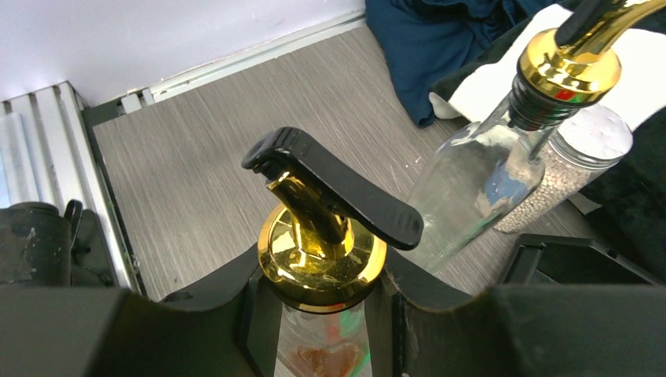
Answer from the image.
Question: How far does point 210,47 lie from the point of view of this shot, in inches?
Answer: Around 20.7 inches

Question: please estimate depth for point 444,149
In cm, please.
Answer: Around 19.4 centimetres

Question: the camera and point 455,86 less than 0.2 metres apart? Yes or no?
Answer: No

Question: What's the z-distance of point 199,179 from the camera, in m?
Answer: Around 0.397 metres

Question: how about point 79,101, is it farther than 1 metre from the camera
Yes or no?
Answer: No

